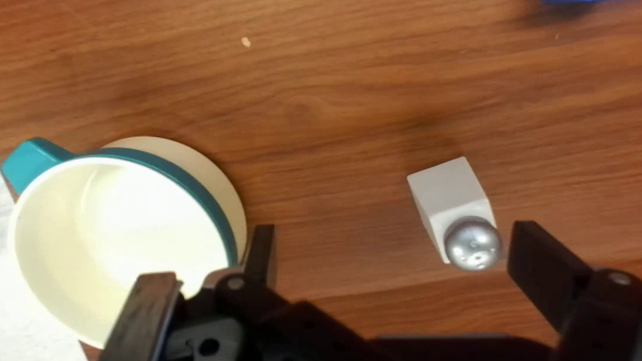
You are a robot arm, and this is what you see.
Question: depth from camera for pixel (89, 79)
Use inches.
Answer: Roughly 10.4 in from the viewpoint.

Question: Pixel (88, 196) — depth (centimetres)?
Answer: About 28.3 cm.

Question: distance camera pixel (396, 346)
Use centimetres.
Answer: The camera is 9.1 cm from pixel (396, 346).

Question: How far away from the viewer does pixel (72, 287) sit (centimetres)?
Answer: The depth is 27.0 cm.

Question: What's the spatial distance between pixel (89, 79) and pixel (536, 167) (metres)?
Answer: Looks like 0.276 m.

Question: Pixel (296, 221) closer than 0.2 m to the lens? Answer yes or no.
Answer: no

